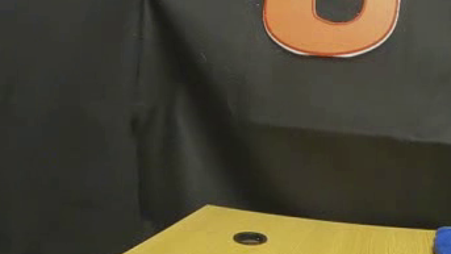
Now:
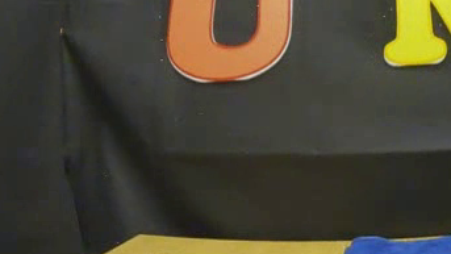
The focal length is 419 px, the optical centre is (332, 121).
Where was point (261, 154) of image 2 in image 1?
[353, 135]
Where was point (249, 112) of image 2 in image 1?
[345, 90]
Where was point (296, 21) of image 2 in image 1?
[403, 7]
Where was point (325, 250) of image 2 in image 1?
[411, 237]
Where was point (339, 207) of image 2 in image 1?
[422, 195]
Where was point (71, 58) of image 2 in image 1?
[153, 15]
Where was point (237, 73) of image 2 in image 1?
[338, 49]
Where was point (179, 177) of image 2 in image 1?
[260, 149]
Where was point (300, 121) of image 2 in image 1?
[399, 106]
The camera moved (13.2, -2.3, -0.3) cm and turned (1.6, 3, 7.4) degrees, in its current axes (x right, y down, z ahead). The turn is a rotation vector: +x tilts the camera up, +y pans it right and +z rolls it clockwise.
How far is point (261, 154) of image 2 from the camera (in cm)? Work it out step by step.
In image 1: (353, 135)
Lens distortion: too large to triangulate
Estimated depth ≈ 74.3 cm
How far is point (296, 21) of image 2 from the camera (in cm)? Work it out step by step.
In image 1: (403, 7)
Lens distortion: too large to triangulate
Estimated depth ≈ 76.1 cm
